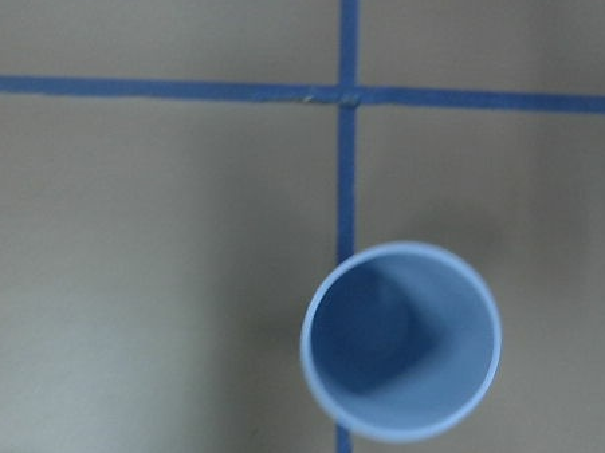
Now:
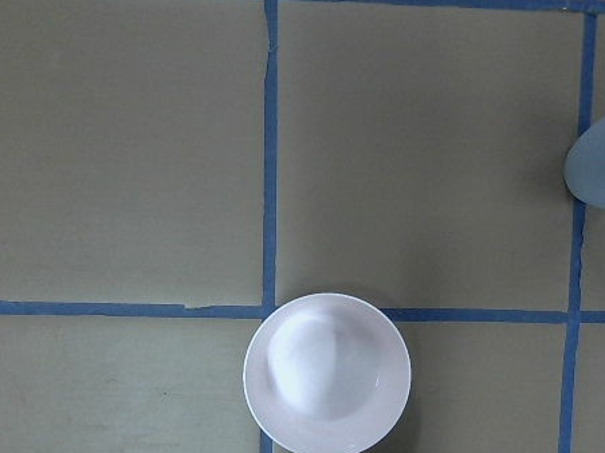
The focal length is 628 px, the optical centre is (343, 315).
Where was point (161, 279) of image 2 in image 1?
out of view
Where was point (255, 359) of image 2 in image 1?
out of view
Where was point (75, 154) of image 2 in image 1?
out of view
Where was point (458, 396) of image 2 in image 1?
out of view
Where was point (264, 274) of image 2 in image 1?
out of view
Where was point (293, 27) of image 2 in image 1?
out of view
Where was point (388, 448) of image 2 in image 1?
out of view
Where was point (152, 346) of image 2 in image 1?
out of view
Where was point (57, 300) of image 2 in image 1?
out of view
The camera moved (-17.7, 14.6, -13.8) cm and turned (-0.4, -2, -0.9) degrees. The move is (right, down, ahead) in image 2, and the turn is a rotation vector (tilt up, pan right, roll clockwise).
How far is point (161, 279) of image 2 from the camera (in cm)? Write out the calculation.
In image 1: out of view, so can't triangulate
Depth ~ 48.5 cm
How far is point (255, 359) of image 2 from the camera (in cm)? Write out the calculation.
In image 1: out of view, so can't triangulate
Depth ~ 47.1 cm
